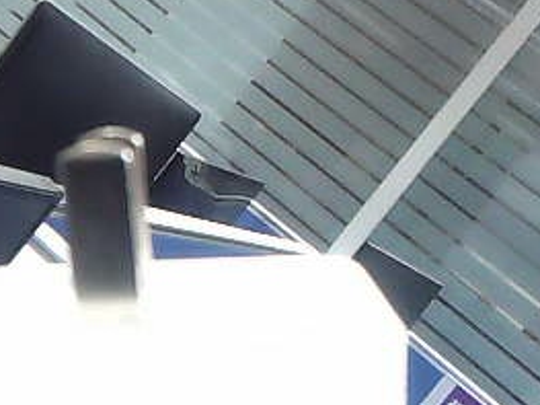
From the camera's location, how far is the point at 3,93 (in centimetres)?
118.9

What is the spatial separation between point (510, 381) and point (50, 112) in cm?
93.7

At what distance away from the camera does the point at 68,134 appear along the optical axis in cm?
125.5

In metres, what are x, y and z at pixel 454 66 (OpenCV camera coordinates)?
(0.353, -0.259, 1.786)

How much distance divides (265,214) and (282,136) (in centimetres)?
16.8

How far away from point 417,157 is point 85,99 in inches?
29.28

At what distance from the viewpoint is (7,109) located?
120.0 centimetres

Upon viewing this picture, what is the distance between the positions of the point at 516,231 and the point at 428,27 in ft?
1.419

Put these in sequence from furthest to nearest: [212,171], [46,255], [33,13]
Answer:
[212,171] → [33,13] → [46,255]

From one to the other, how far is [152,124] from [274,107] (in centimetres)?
60.0

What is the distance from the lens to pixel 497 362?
1.664m

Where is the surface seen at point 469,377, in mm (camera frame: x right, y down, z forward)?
(359, 315, 1676)

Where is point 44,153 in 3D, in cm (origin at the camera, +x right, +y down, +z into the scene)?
(-30.2, -6.6, 124.7)

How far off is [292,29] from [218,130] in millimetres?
253

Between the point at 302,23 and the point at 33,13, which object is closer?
the point at 33,13

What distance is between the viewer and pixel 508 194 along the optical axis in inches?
67.47

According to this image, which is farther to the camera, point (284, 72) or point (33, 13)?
point (284, 72)

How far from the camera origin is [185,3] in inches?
77.65

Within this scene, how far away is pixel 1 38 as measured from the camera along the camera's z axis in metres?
2.066

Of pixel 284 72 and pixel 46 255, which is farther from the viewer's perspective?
pixel 284 72

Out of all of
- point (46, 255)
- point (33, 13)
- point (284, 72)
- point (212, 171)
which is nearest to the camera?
point (46, 255)

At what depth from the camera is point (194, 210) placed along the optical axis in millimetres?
1610

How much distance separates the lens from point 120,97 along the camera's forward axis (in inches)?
50.20
